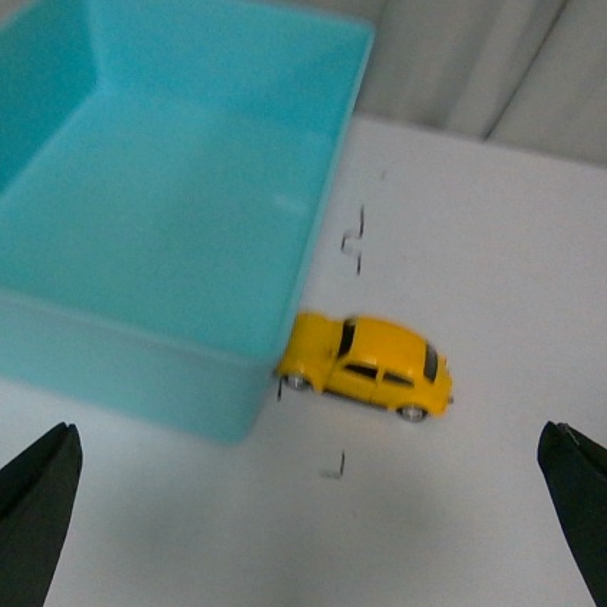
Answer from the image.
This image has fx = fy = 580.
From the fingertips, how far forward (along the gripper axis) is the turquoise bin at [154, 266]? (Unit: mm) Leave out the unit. 299
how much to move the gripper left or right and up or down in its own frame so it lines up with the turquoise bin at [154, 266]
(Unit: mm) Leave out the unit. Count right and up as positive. -78, -114
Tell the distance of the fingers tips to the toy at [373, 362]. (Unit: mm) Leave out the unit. 216
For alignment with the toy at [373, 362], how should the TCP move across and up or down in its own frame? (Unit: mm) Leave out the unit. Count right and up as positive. 58, -112
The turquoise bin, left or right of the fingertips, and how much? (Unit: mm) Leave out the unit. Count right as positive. -78
